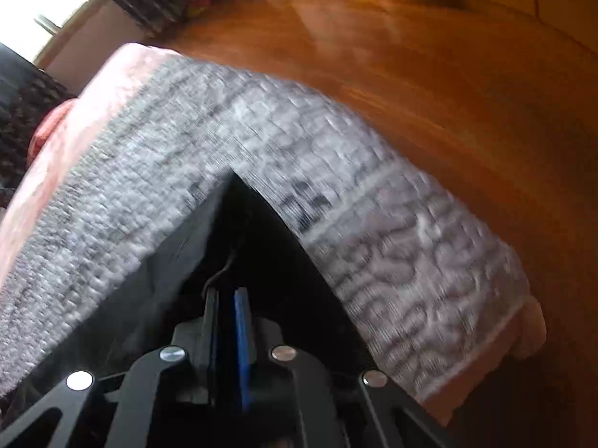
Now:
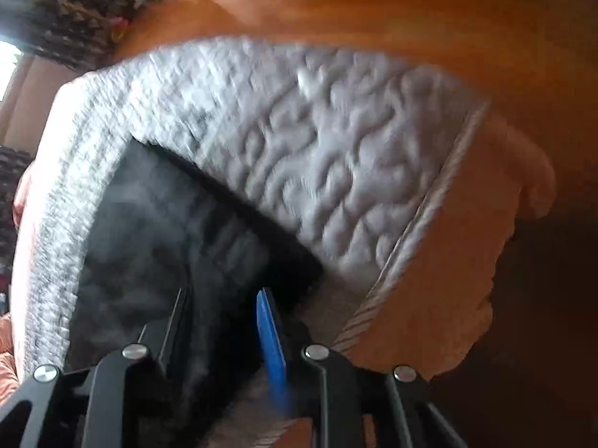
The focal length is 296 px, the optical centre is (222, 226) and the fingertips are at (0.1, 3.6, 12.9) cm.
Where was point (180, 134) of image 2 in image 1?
[287, 199]
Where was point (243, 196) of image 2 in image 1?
[335, 293]
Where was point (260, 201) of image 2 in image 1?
[348, 305]
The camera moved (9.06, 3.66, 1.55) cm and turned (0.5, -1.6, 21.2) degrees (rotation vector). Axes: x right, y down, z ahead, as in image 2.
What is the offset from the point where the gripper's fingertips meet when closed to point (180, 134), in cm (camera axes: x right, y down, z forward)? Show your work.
Same point in image 1: (287, 199)
Lens distortion: small
Corrected for the turn = (287, 199) rotated by (-0.5, 1.6, -21.2) degrees = (282, 178)
Disparity in x = 282 - 180 = 102 px
Pixels from centre = 282 - 222 = 60 px
Depth = (focal length · move right - pixels from centre · move ahead) / disparity = (296 · 9.06 - 60 · 1.55) / 102 = (2681.76 - 93) / 102 = 2588.76 / 102 = 25.4 cm
Right of the camera ≈ -3.8 cm
Down from the camera ≈ -8.3 cm
Offset = (right, down, depth) - fingertips = (-3.8, -8.3, 25.4) - (0.1, 3.6, 12.9) = (-3.9, -11.9, 12.5) cm
Between the fingers? no
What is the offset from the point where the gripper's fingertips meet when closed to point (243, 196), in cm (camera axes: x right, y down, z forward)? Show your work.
Same point in image 1: (335, 293)
Lens distortion: too large to triangulate
Estimated depth ≈ 18.4 cm
Right of the camera = (x - centre x) · depth / focal length = (243 - 222) · 18.4 / 296 = 1.3 cm
Down from the camera = (y - centre y) · depth / focal length = (196 - 226) · 18.4 / 296 = -1.9 cm
Offset = (right, down, depth) - fingertips = (1.3, -1.9, 18.4) - (0.1, 3.6, 12.9) = (1.2, -5.5, 5.5) cm
Between the fingers? no
